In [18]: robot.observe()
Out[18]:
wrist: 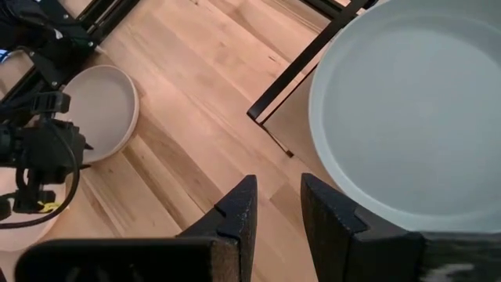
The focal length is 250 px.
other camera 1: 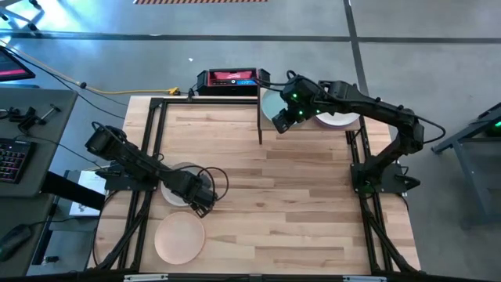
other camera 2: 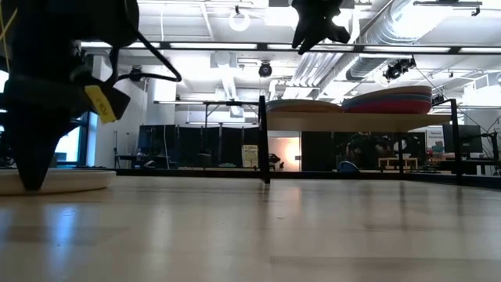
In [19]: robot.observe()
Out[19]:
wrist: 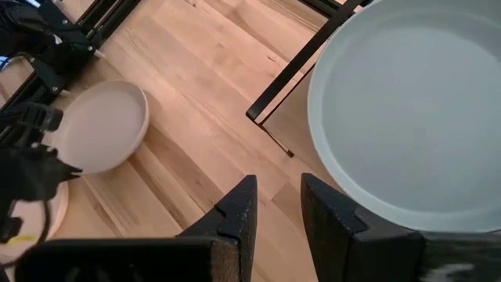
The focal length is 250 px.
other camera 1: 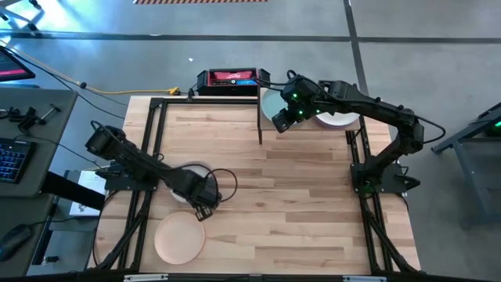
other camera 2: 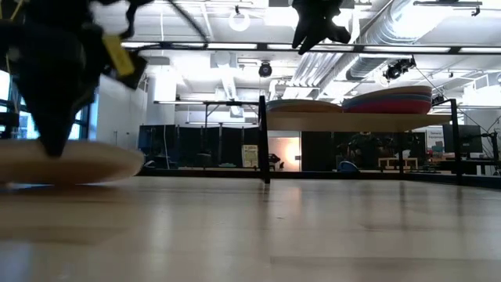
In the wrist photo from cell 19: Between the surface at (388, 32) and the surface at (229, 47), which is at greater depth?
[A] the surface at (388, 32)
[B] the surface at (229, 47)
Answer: [B] the surface at (229, 47)
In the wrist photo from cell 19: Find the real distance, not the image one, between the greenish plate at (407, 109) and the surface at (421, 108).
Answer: 11 millimetres
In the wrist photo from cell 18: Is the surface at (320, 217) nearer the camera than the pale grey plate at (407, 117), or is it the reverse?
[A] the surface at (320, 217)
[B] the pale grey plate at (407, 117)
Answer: [A] the surface at (320, 217)
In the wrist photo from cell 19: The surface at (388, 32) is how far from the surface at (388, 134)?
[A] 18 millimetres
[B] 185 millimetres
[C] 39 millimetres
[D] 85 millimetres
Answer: [D] 85 millimetres
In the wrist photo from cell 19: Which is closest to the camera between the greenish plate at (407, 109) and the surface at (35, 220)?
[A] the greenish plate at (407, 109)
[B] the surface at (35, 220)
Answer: [A] the greenish plate at (407, 109)
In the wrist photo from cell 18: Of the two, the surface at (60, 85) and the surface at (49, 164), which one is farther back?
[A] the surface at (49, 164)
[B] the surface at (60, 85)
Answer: [B] the surface at (60, 85)
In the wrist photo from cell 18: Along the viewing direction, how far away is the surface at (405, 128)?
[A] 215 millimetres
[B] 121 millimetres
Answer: [A] 215 millimetres
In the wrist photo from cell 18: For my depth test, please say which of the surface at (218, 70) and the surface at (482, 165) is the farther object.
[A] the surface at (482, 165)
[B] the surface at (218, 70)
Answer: [B] the surface at (218, 70)
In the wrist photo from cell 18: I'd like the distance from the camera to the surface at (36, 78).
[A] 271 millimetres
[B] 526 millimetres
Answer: [B] 526 millimetres
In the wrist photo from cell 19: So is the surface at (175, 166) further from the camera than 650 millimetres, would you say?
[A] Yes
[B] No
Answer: [B] No
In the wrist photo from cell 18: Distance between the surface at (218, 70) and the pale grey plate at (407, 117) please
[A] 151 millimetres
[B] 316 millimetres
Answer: [B] 316 millimetres
